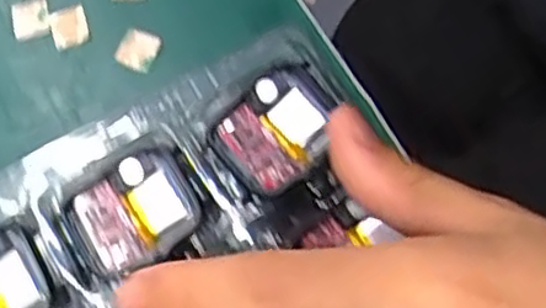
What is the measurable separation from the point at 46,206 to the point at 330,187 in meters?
0.100

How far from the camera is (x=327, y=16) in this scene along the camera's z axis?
1.128 m

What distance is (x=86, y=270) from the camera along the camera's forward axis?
0.264m

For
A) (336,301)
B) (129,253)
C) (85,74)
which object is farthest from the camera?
(85,74)

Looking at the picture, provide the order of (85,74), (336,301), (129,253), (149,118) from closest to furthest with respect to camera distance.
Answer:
(336,301) < (129,253) < (149,118) < (85,74)

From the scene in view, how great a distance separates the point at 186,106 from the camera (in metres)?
0.297

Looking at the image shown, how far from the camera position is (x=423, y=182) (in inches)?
8.56

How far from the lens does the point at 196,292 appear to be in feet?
0.656

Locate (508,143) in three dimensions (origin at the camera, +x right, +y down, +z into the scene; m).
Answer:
(0.137, -0.006, 0.455)

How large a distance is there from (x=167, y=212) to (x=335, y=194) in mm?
60

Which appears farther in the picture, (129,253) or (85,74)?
(85,74)

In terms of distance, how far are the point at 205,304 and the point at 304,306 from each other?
0.98 inches

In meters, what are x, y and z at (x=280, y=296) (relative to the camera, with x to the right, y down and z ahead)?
(0.002, 0.035, 0.194)

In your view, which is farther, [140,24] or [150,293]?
[140,24]

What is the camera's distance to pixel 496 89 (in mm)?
464

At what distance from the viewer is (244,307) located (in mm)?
194

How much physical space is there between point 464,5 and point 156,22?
0.758 feet

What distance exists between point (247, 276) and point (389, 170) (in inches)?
2.00

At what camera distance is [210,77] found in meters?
0.299

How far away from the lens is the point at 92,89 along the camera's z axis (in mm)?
324

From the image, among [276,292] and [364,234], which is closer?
[276,292]

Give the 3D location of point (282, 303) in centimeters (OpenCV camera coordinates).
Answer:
(0.2, 3.7, 19.3)
